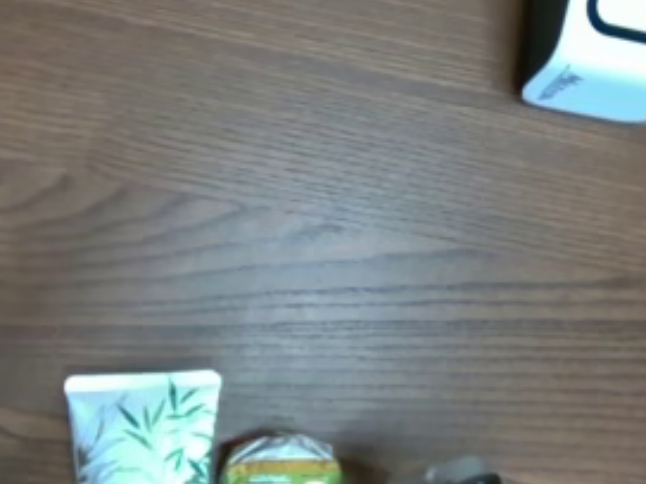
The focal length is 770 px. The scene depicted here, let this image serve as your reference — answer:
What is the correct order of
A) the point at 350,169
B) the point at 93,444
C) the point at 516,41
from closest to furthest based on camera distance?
the point at 93,444
the point at 350,169
the point at 516,41

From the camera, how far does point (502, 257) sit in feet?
1.465

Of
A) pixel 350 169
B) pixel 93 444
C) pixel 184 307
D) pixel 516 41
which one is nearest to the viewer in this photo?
pixel 93 444

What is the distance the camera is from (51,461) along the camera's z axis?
1.251 ft

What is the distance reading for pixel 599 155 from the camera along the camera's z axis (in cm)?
46.8

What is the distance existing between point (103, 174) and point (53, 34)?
0.265 feet

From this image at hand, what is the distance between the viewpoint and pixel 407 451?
421 mm

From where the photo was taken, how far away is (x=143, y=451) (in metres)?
0.377

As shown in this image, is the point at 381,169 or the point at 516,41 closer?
the point at 381,169

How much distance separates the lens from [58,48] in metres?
0.404

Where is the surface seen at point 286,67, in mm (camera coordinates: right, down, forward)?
(-21, -98, 431)

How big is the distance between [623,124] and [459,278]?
0.145m

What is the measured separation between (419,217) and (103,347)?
7.30 inches

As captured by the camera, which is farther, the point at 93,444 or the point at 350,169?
the point at 350,169

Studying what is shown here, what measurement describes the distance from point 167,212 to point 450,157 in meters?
0.164

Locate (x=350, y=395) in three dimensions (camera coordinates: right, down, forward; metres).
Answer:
(0.014, 0.082, 0.418)

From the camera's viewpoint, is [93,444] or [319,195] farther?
[319,195]

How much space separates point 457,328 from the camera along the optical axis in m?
0.436

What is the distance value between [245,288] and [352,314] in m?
0.060

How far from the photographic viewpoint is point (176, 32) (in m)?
0.420

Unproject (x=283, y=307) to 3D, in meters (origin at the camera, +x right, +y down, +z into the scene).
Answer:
(-0.021, 0.035, 0.415)

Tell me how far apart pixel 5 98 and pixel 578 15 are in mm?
301

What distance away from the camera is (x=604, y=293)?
1.503ft
